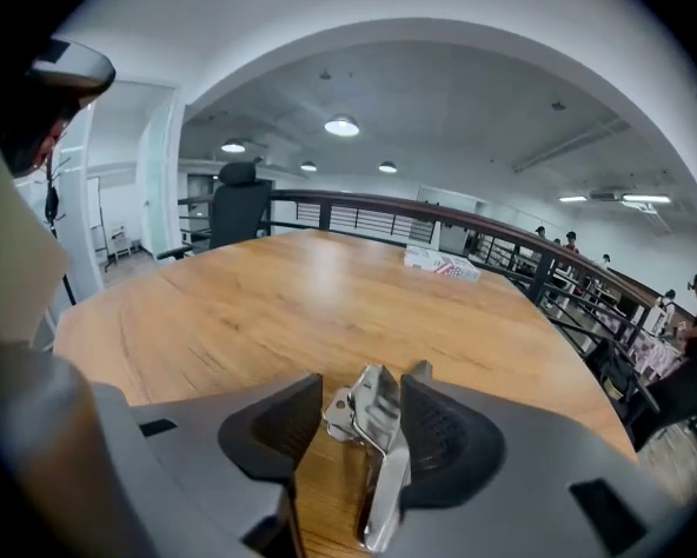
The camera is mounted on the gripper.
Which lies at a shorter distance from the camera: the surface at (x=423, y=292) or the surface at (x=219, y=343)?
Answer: the surface at (x=219, y=343)
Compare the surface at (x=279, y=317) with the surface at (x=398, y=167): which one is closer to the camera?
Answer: the surface at (x=279, y=317)
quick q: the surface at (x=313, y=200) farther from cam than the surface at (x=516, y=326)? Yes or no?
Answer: yes
